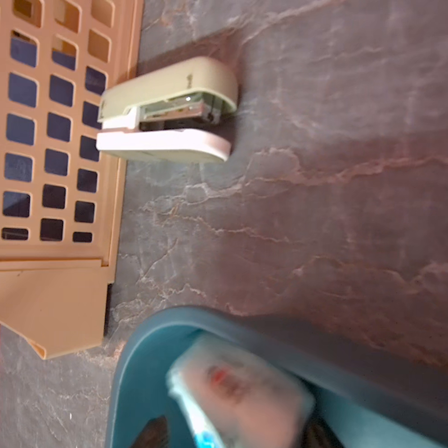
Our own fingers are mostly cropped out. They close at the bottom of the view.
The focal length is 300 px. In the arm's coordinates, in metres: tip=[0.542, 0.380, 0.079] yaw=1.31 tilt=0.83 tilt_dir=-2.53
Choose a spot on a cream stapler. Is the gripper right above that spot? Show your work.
Cream stapler: at (153, 111)
Spot straight below the gripper: (311, 387)
Offset right in the picture ~ -0.079 m
Offset up in the picture ~ 0.132 m
Picture right, in the arm's axes = (cos(yaw), sin(yaw)) = (cos(1.31), sin(1.31)) = (0.258, 0.966)
Picture up, in the arm's axes = (-sin(yaw), cos(yaw)) = (-0.966, 0.258)
Move = offset right * picture right + offset up * picture up = -0.079 * (0.258, 0.966) + 0.132 * (-0.966, 0.258) = (-0.148, -0.042) m
Target = tip + move = (0.542, 0.380) + (-0.148, -0.042) = (0.394, 0.338) m
Length of the move = sqrt((-0.148)**2 + (-0.042)**2) = 0.154 m
Lined up (within 0.02 m)? 0.154 >= 0.02, so no
